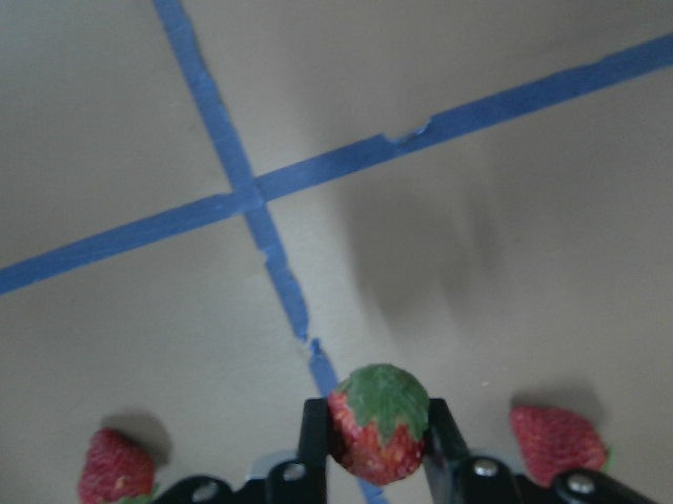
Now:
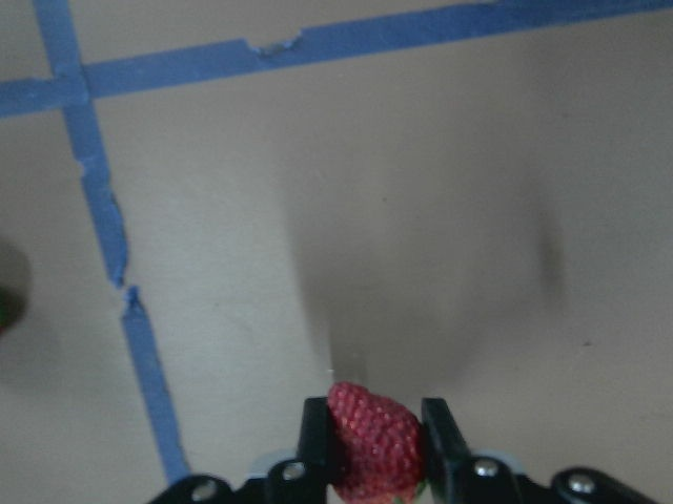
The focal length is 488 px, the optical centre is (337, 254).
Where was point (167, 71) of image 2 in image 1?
[323, 170]
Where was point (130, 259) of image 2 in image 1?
[311, 319]
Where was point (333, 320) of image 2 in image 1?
[482, 344]
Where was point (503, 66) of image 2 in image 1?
[611, 114]
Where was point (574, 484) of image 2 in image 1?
on the gripper
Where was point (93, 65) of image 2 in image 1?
[263, 176]
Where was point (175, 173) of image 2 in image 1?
[338, 248]
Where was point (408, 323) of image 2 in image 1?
[547, 338]
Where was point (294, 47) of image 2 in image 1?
[425, 133]
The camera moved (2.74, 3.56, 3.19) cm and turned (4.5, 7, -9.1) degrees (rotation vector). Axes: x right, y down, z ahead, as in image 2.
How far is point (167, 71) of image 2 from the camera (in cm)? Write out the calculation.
Match in image 1: (323, 170)
Lens distortion: small
With the camera's turn undone = (323, 170) rotated by (-4.5, -7, 9.1) degrees = (274, 202)
Shift in y = 202 - 71 = 131 px
Pixels from centre = 202 - 254 = -52 px
Depth = (focal length · move down - pixels from centre · move ahead) / shift = (488 · 3.56 - (-52) · 3.19) / 131 = (1737.28 - (-165.88)) / 131 = 1903.16 / 131 = 14.5 cm
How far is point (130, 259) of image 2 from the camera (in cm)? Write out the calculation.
Match in image 1: (311, 319)
Lens distortion: small
With the camera's turn undone = (311, 319) rotated by (-4.5, -7, 9.1) degrees = (237, 350)
Shift in x = 237 - 130 = 107 px
Pixels from centre = 237 - 337 = -100 px
Depth = (focal length · move right - pixels from centre · move ahead) / shift = (488 · 2.74 - (-100) · 3.19) / 107 = (1337.12 - (-319)) / 107 = 1656.12 / 107 = 15.5 cm
